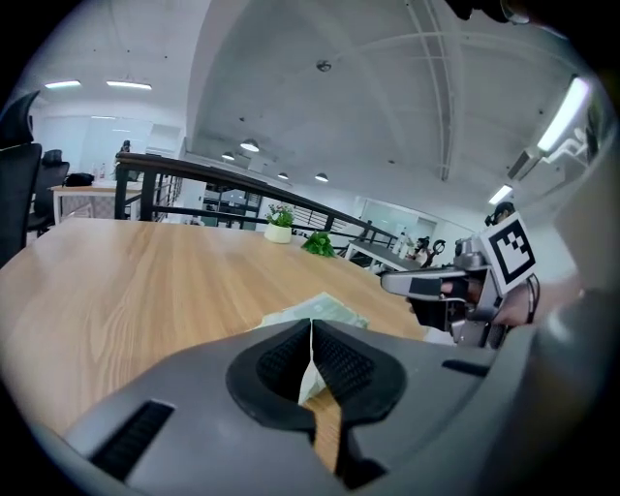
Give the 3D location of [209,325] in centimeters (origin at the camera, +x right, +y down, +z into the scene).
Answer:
(-14.6, 11.6, 17.6)

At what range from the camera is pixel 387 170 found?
4407 millimetres

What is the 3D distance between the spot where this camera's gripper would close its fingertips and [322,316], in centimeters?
8.0

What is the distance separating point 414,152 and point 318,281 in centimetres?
475.4

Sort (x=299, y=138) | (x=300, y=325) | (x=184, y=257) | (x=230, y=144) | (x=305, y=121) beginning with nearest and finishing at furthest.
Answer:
(x=300, y=325) < (x=184, y=257) < (x=305, y=121) < (x=299, y=138) < (x=230, y=144)

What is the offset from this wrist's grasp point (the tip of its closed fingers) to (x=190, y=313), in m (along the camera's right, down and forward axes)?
(-0.192, 0.050, 0.069)

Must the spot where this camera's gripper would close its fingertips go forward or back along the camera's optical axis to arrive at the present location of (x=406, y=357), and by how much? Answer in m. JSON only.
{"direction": "back", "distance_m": 0.062}

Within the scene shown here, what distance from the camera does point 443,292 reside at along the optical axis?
0.124 meters

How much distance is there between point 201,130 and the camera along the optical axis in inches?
146.51

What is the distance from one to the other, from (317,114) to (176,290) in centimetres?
436.4

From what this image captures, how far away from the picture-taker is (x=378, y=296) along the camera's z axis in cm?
44.2

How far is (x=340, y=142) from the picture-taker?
393.3cm

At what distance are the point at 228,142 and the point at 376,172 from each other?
232.48 inches

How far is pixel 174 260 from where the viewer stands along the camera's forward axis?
27.8cm

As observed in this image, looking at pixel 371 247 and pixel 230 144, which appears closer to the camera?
pixel 371 247

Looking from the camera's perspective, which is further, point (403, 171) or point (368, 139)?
point (403, 171)

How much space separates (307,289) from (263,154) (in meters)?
6.781

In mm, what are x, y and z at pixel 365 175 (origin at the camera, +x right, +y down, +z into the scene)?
(2079, -2633, 4919)

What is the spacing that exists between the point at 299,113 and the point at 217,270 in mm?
4392

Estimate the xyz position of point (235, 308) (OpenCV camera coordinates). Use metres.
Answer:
(-0.128, 0.107, 0.229)

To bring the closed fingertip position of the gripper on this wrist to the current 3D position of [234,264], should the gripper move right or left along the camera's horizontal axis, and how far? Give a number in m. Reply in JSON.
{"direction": "left", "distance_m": 0.206}

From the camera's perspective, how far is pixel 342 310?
205 mm

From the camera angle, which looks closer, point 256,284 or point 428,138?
point 256,284

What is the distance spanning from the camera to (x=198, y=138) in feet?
13.286

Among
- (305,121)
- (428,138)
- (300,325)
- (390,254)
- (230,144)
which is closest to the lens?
(300,325)

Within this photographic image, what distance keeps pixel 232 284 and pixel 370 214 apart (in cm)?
590.0

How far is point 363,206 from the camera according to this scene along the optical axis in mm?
5402
